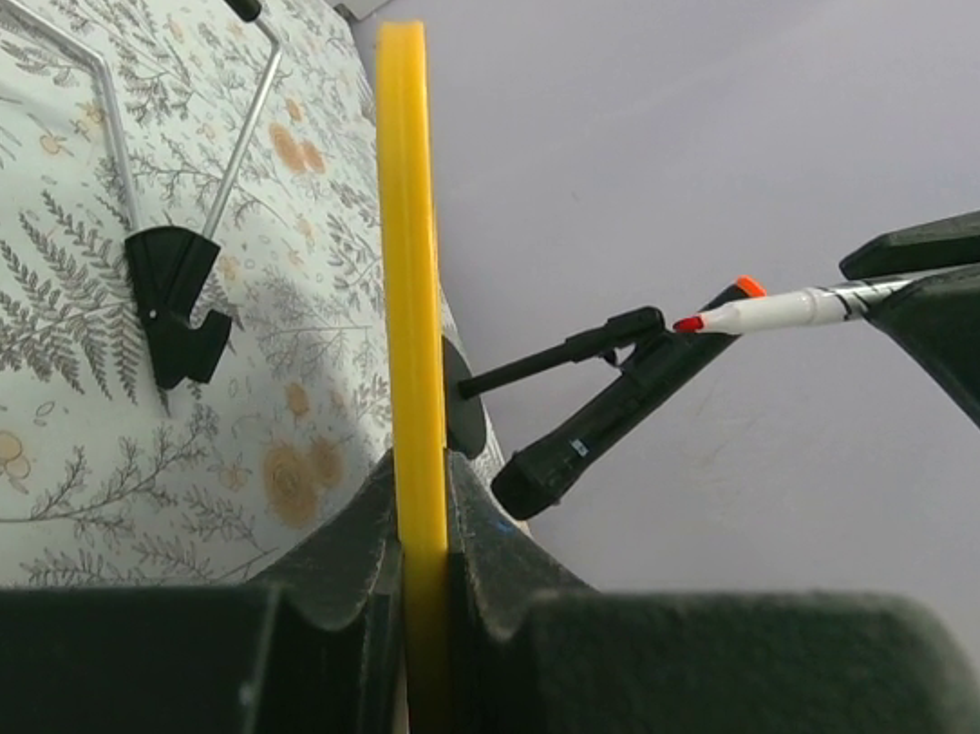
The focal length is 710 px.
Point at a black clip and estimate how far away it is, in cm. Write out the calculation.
Location: (169, 257)
Opposite edges: (167, 227), (199, 383)
Size in the image = √((199 − 167)² + (383 − 227)²) = 159 px
Physical size ≈ 7.1 cm
Distance from the camera = focal length × physical size / size in the image = 710 × 7.1 / 159 = 31.7 cm
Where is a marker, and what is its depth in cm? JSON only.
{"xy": [819, 304], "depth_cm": 17.2}
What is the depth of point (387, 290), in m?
0.089
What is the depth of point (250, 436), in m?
0.349
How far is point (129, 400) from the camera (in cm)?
28.5
